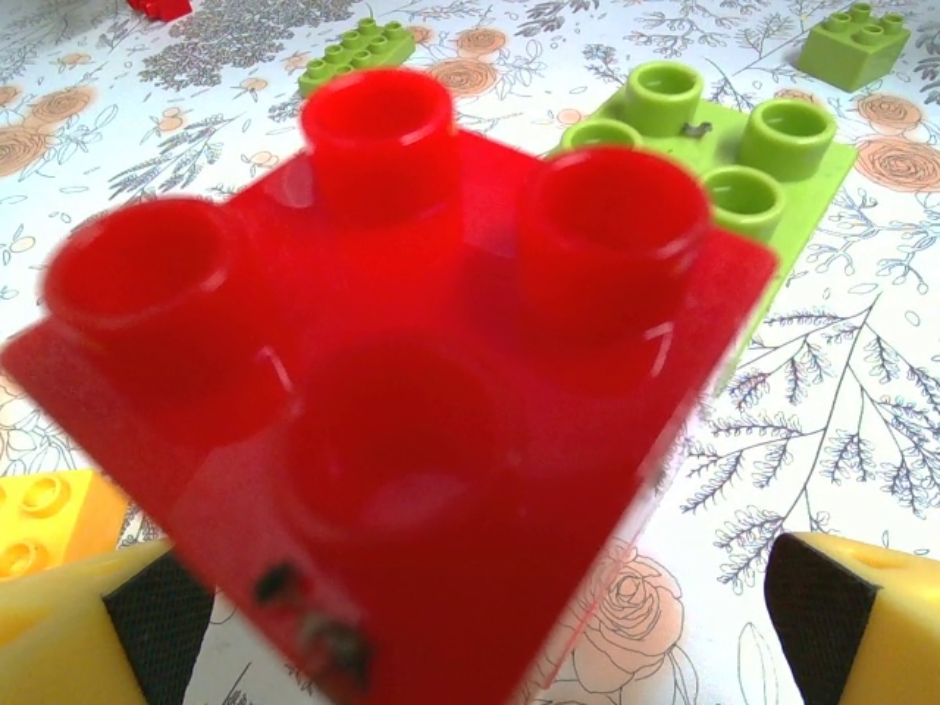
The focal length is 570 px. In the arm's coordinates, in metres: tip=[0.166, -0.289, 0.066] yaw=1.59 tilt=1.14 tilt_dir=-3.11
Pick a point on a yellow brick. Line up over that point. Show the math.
Yellow brick: at (44, 514)
Going straight down, the gripper lands at: (495, 639)
Offset right in the picture ≈ -0.108 m
Offset up in the picture ≈ 0.024 m
Picture right, in the arm's axes = (cos(yaw), sin(yaw)) = (cos(1.59), sin(1.59)) = (-0.019, 1.000)
Picture up, in the arm's axes = (-sin(yaw), cos(yaw)) = (-1.000, -0.019)
Move = offset right × picture right + offset up × picture up = -0.108 × (-0.019, 1.000) + 0.024 × (-1.000, -0.019) = (-0.022, -0.108) m
New position = tip + move = (0.166, -0.289) + (-0.022, -0.108) = (0.144, -0.397) m
Length of the move = √((-0.022)² + (-0.108)²) = 0.110 m
Lined up before the move (within 0.02 m)? 0.110 ≥ 0.02, so no
